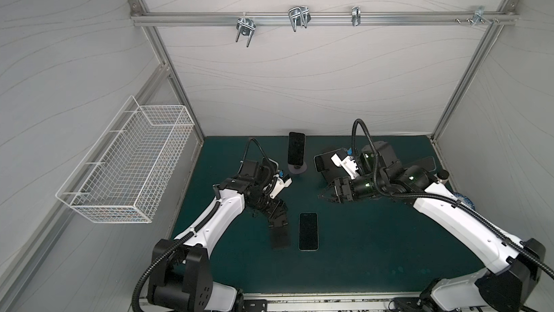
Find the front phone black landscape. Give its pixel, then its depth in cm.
(310, 234), 90.0 cm
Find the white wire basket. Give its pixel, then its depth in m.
(127, 175), 0.699 m
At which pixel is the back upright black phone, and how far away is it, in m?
(296, 146), 1.055 m
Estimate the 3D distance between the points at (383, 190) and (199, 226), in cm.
39.3
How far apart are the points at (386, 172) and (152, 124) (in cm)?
76.2
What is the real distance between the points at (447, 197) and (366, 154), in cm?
18.5
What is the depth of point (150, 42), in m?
0.87
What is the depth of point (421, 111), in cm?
118.0
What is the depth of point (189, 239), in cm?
45.2
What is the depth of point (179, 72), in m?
1.00
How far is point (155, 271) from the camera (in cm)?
42.9
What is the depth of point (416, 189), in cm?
50.9
